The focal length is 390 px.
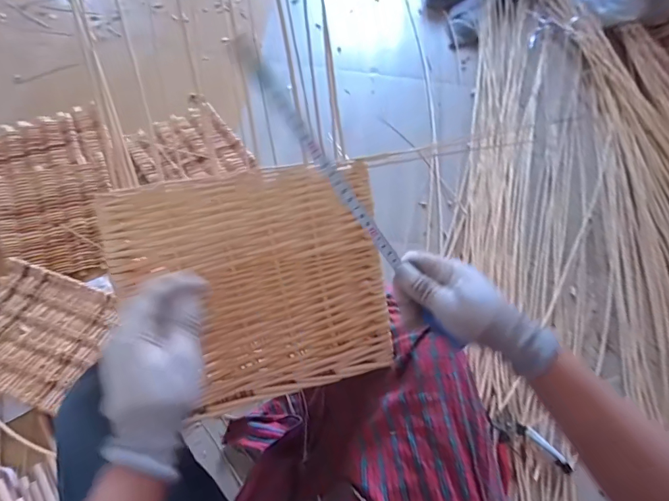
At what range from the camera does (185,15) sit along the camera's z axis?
1292 mm

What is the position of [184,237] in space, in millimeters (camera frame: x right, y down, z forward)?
(-172, -15, 446)

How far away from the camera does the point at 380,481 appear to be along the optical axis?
0.461 metres

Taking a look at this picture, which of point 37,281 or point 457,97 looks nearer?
point 37,281

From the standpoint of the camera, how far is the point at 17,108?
114.3 centimetres

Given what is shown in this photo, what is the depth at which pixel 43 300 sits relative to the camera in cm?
86.0

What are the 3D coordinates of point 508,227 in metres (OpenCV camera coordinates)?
(0.445, -0.058, 0.998)

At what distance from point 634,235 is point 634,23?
2.435 feet

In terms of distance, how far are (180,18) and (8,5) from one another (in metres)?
0.536

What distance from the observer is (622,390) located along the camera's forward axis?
876 mm

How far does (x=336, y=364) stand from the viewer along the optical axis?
50.3cm

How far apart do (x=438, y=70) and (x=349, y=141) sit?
41.3cm

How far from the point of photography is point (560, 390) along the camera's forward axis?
0.353 meters

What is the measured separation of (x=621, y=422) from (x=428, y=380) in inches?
7.76

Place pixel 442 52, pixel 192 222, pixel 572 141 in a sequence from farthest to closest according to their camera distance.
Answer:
pixel 442 52 > pixel 572 141 > pixel 192 222

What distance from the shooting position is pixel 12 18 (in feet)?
4.032

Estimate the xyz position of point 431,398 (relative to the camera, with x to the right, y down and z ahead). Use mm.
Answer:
(119, 181, 477)

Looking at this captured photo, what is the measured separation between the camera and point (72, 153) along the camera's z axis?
1005mm

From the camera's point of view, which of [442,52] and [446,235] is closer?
[446,235]

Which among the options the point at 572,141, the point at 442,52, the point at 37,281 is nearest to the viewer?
the point at 37,281

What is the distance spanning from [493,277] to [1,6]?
1.694 meters

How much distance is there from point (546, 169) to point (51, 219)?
4.241 ft

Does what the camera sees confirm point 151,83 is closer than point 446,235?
No
